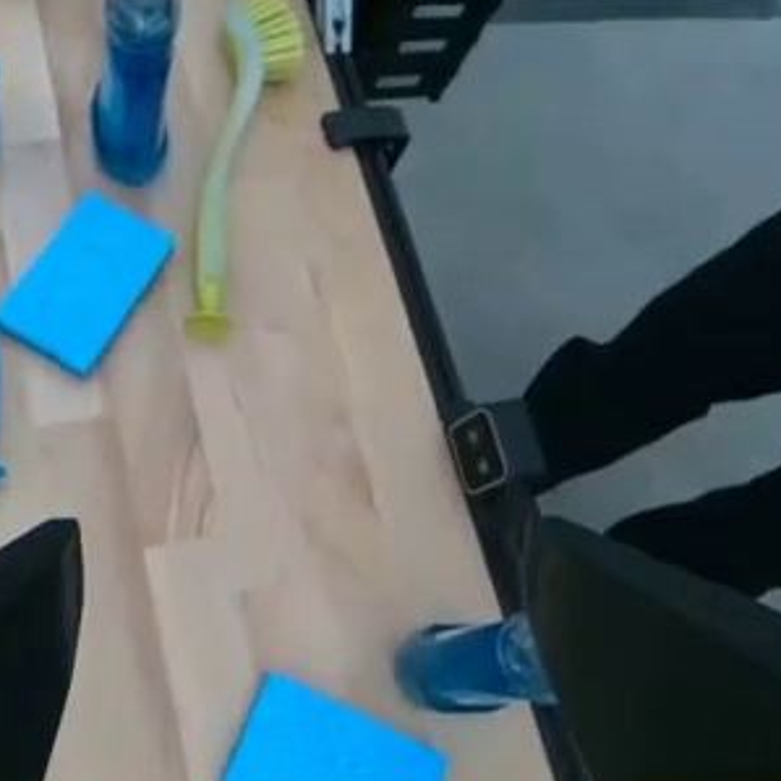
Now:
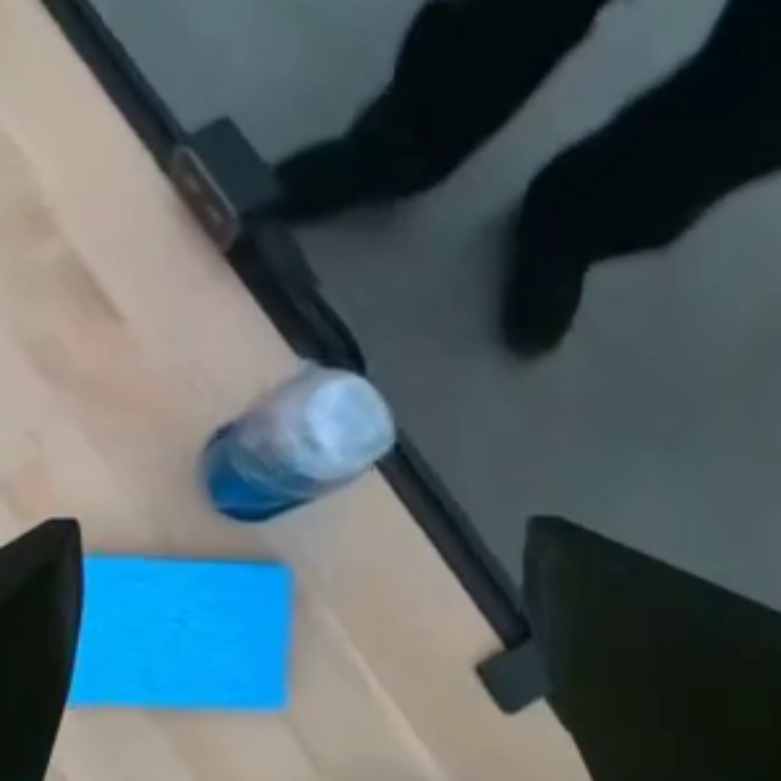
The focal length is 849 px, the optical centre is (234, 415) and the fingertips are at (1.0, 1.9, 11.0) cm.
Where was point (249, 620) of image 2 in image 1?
out of view
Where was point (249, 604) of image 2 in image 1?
[404, 774]
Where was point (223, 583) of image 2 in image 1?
[389, 748]
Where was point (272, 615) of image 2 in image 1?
out of view
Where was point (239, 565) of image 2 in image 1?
[405, 738]
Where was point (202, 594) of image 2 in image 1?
[375, 750]
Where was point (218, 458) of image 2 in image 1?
[415, 649]
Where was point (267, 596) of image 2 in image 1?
[420, 775]
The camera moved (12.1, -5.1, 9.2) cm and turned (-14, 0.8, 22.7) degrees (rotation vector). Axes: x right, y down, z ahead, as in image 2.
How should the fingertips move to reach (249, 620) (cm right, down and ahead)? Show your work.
In image 1: out of view, so can't triangulate
Depth by eye ≈ 37.0 cm
Right of the camera = (x - centre x) × depth / focal length = (249 - 234) × 37.0 / 849 = 0.7 cm
Down from the camera = (y - centre y) × depth / focal length = (620 - 415) × 37.0 / 849 = 8.9 cm
Offset = (right, down, depth) - fingertips = (0.7, 8.9, 37.0) - (1.0, 1.9, 11.0) = (-0.3, 7.0, 26.0) cm
Is that point where the fingertips would close? no
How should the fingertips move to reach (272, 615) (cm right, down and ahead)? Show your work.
In image 1: out of view, so can't triangulate
Depth by eye ≈ 37.1 cm
Right of the camera = (x - centre x) × depth / focal length = (272 - 234) × 37.1 / 849 = 1.7 cm
Down from the camera = (y - centre y) × depth / focal length = (615 - 415) × 37.1 / 849 = 8.7 cm
Offset = (right, down, depth) - fingertips = (1.7, 8.7, 37.1) - (1.0, 1.9, 11.0) = (0.7, 6.8, 26.1) cm
Is that point where the fingertips would close? no
